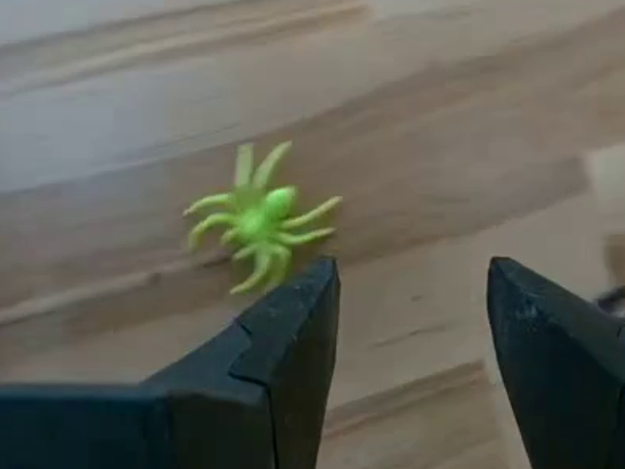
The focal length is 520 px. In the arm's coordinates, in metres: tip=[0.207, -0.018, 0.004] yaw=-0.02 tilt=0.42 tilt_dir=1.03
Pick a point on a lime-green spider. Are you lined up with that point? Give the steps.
Lime-green spider: pixel (263, 219)
Where the gripper would land: (392, 270)
Error right in the picture ≈ -0.032 m
Error up in the picture ≈ 0.013 m
Picture right, in the arm's axes = (cos(yaw), sin(yaw)) = (cos(-0.02), sin(-0.02)) = (1.000, -0.020)
Picture up, in the arm's axes = (-sin(yaw), cos(yaw)) = (0.020, 1.000)
Move = error right × picture right + error up × picture up = -0.032 × (1.000, -0.020) + 0.013 × (0.020, 1.000) = (-0.032, 0.014) m
Target = tip + move = (0.207, -0.018) + (-0.032, 0.014) = (0.175, -0.004) m
Length of the move = √((-0.032)² + 0.014²) = 0.035 m
Lined up (within 0.02 m)? 0.035 ≥ 0.02, so no
